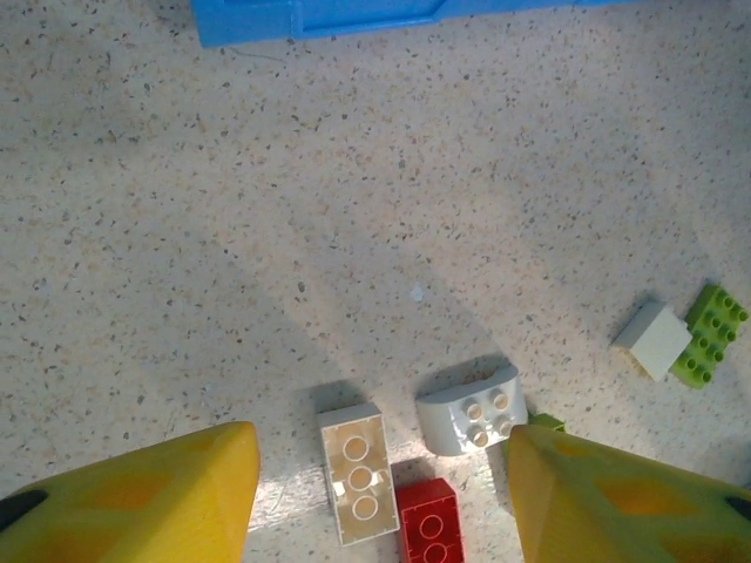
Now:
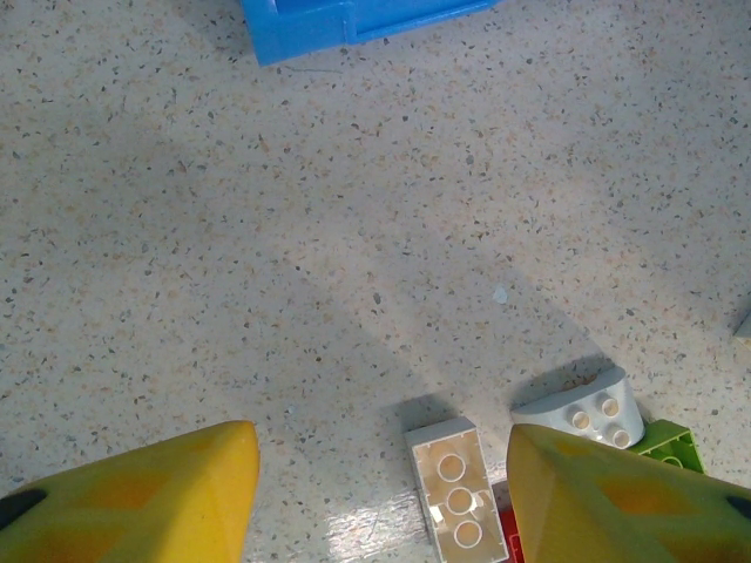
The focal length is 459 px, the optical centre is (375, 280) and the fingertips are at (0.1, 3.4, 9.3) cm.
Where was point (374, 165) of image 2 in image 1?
[310, 159]
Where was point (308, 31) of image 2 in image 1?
[253, 17]
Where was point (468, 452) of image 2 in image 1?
[373, 434]
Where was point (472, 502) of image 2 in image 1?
[371, 480]
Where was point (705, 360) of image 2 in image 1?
[586, 364]
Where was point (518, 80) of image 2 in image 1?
[454, 93]
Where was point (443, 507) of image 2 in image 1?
[345, 483]
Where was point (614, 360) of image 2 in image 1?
[510, 359]
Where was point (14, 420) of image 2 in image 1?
out of view
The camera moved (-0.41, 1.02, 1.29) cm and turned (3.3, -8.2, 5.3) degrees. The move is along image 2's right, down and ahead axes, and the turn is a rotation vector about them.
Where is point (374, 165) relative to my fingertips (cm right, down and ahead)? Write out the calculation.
Match in image 1: (310, 159)
Lens distortion: small
With the camera's turn undone = (310, 159) rotated by (-3.3, 8.2, -5.3) degrees = (367, 191)
Parallax in y = 191 − 165 = 26 px
Pixels from centre = 191 − 280 = -89 px
Depth = (focal length × move down − pixels from centre × move ahead) / parallax = (459 × 1.02 − (-89) × 1.29) / 26 = (468.18 − (-114.81)) / 26 = 582.99 / 26 = 22.4 cm
Right of the camera = (x − centre x) × depth / focal length = (374 − 375) × 22.4 / 459 = 0.0 cm
Down from the camera = (y − centre y) × depth / focal length = (165 − 280) × 22.4 / 459 = -5.6 cm
Offset = (right, down, depth) − fingertips = (0.0, -5.6, 22.4) − (0.1, 3.4, 9.3) = (-0.1, -9.0, 13.1) cm
Between the fingers? no
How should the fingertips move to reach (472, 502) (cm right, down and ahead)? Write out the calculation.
Match in image 1: (371, 480)
Lens distortion: small
With the camera's turn undone = (371, 480) rotated by (-3.3, 8.2, -5.3) degrees = (458, 511)
Parallax in x = 458 − 472 = -14 px
Pixels from centre = 458 − 375 = 83 px
Depth = (focal length × move right − pixels from centre × move ahead) / parallax = (459 × (-0.41) − 83 × 1.29) / (-14) = (-188.19 − 107.07) / (-14) = -295.26 / (-14) = 21.1 cm
Right of the camera = (x − centre x) × depth / focal length = (472 − 375) × 21.1 / 459 = 4.5 cm
Down from the camera = (y − centre y) × depth / focal length = (502 − 280) × 21.1 / 459 = 10.2 cm
Offset = (right, down, depth) − fingertips = (4.5, 10.2, 21.1) − (0.1, 3.4, 9.3) = (4.4, 6.8, 11.8) cm
Between the fingers? no
